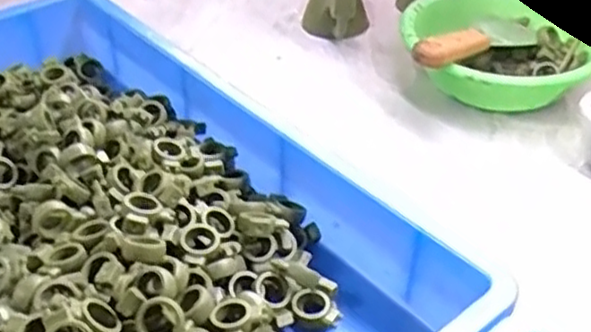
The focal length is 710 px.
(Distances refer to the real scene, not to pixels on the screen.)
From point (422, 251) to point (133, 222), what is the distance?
0.19 meters

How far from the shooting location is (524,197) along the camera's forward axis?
62.6 cm

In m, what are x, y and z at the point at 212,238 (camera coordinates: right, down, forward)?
(-0.056, 0.049, 0.473)

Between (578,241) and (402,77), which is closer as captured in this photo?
(578,241)

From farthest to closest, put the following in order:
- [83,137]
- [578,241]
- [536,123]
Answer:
[536,123] > [578,241] > [83,137]

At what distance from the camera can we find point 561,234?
614mm

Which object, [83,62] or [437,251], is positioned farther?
[83,62]

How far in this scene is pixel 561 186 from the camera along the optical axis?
62.7 centimetres

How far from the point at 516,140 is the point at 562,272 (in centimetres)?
12.9

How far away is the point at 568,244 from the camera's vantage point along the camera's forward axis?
612 mm

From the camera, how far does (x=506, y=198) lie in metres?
0.63

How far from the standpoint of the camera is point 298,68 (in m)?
0.76

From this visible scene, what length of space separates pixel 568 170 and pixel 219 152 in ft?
1.01

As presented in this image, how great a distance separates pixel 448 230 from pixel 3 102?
16.16 inches

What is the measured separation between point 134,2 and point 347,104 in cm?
35.1

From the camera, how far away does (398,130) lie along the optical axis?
666 millimetres

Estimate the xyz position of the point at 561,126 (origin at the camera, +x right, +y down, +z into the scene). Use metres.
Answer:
(0.256, -0.038, 0.683)

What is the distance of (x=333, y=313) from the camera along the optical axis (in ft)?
1.53

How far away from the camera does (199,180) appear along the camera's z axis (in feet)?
1.80

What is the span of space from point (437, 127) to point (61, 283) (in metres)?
0.39

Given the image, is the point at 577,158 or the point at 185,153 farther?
the point at 577,158

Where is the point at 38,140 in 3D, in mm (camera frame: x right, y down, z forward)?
(-204, -20, 557)

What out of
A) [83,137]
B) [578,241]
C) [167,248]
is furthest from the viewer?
[578,241]
